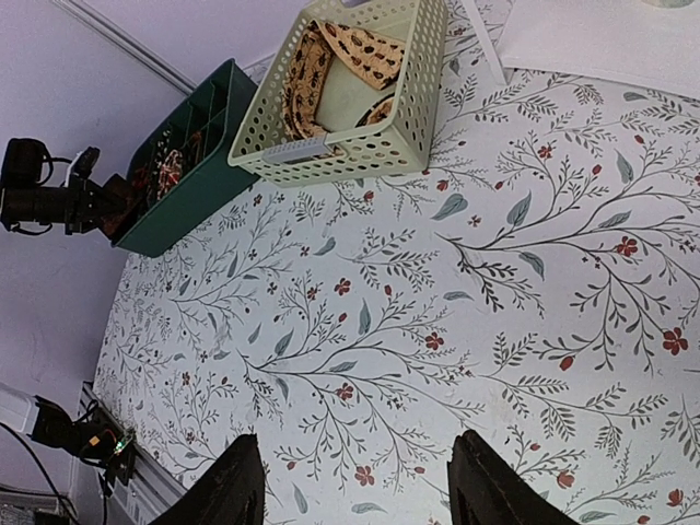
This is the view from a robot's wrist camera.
depth reading for the floral-printed tablecloth @ (526, 273) (millimetres): 255
less depth (the surface at (336, 197) vs the surface at (497, 291)): surface at (497, 291)
farther item, the surface at (386, 183) vs the surface at (621, 454): surface at (386, 183)
the surface at (602, 467) depth estimate (millimetres): 177
depth at the surface at (518, 148) (millimetres): 292
camera range to the surface at (604, 401) (millimetres): 193
3D distance between the floral-printed tablecloth @ (526, 273) and the surface at (602, 467) (millimetres): 149
